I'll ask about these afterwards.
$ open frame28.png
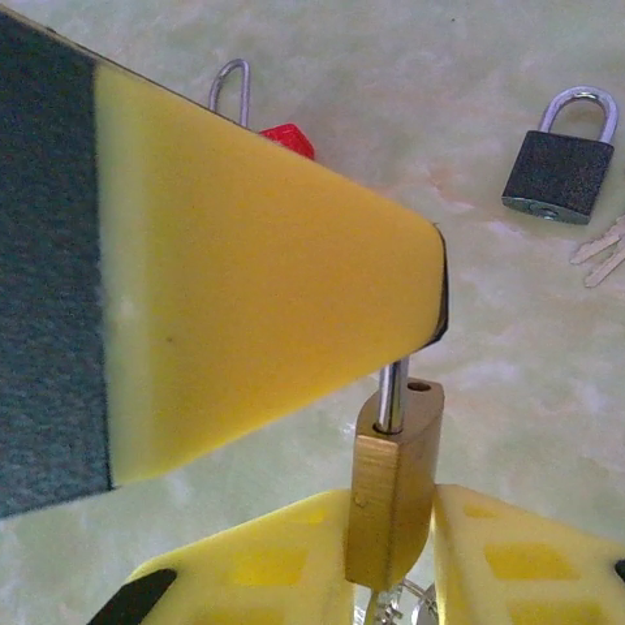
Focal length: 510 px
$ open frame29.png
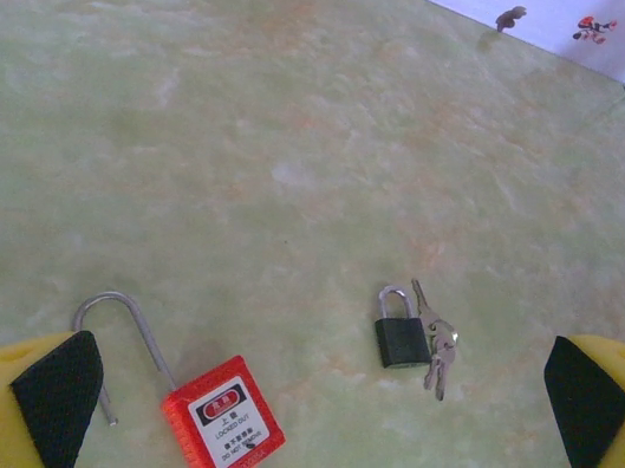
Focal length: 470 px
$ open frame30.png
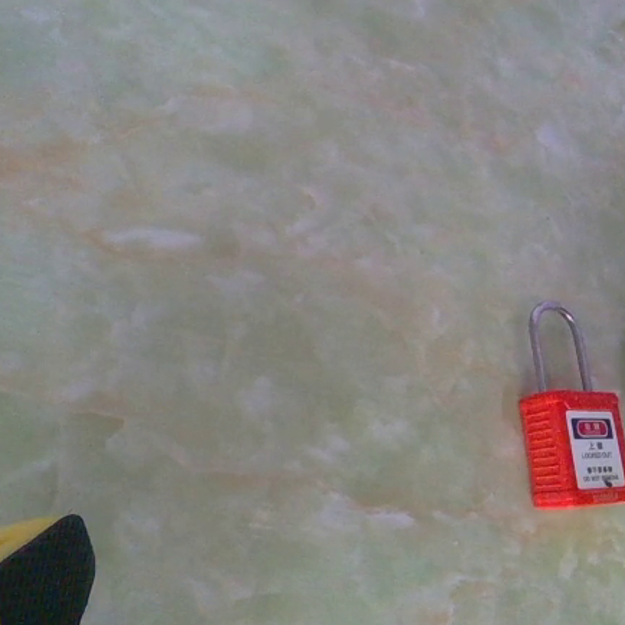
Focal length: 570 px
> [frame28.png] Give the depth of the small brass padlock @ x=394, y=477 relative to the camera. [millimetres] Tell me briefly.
The small brass padlock @ x=394, y=477 sits about 74 millimetres away.
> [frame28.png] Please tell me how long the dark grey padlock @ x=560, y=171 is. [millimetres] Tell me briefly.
Probably 54 millimetres.
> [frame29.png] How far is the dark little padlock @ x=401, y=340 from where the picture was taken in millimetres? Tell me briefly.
280 millimetres, roughly.
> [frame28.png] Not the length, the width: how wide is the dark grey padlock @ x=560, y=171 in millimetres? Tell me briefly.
Approximately 32 millimetres.
